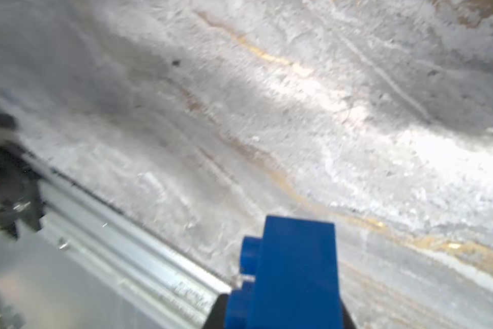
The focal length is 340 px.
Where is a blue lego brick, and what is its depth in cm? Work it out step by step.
Pixel: (284, 312)
Opposite edges: (226, 311), (342, 326)
Span in pixels = sqrt((342 - 226)^2 + (326 - 311)^2) = 117 px
Physical span: about 2.5 cm
Depth = focal length * physical span / span in pixels = 340 * 2.5 / 117 = 7.3 cm
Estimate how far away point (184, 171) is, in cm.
21.3
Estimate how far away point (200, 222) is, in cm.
22.4
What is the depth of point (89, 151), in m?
0.26
